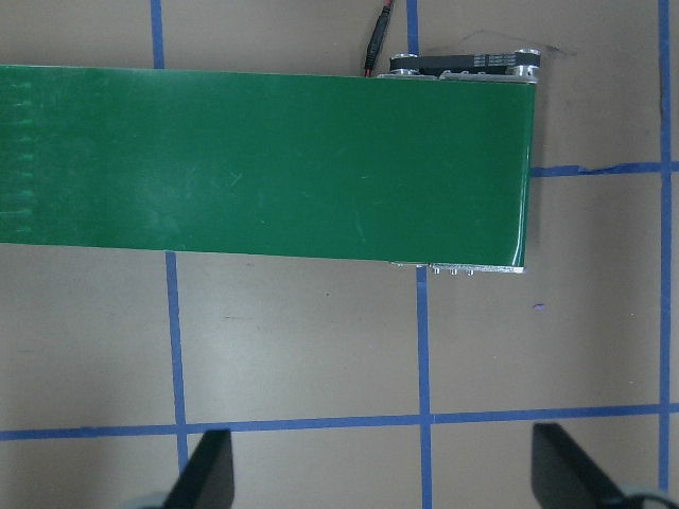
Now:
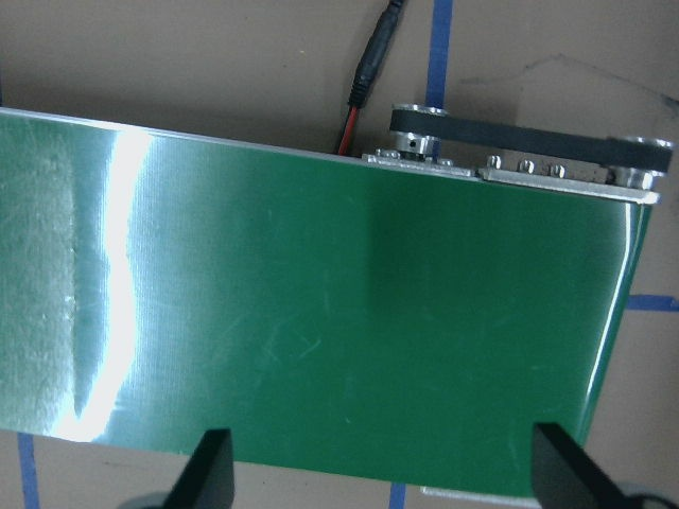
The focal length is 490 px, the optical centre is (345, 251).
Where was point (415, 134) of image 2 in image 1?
[404, 69]
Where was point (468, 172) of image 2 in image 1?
[431, 76]
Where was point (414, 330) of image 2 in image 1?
[416, 169]
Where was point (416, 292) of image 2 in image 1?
[414, 146]
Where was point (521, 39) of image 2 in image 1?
[458, 23]
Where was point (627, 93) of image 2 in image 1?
[524, 46]
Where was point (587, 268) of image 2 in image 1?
[505, 123]
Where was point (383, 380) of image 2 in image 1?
[402, 201]
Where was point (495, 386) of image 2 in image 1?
[467, 199]
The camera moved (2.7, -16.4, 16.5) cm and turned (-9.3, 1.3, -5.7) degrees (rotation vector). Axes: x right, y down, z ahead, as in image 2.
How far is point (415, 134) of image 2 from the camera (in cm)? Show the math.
In image 1: (404, 69)
Lens distortion: small
Without the rotation = (404, 69) rotated by (9.3, -1.3, 5.7) degrees = (420, -20)
Parallax in y = -20 - 134 = -154 px
Pixels from centre = -20 - 251 = -271 px
Depth = (focal length · move down - pixels from centre · move ahead) / parallax = (490 · (-16.4) - (-271) · 16.5) / (-154) = (-8036 - (-4471.5)) / (-154) = -3564.5 / (-154) = 23.1 cm
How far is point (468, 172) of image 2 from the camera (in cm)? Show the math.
In image 1: (431, 76)
Lens distortion: small
Without the rotation = (431, 76) rotated by (9.3, -1.3, 5.7) degrees = (448, -9)
Parallax in y = -9 - 172 = -181 px
Pixels from centre = -9 - 251 = -260 px
Depth = (focal length · move down - pixels from centre · move ahead) / parallax = (490 · (-16.4) - (-260) · 16.5) / (-181) = (-8036 - (-4290)) / (-181) = -3746 / (-181) = 20.7 cm
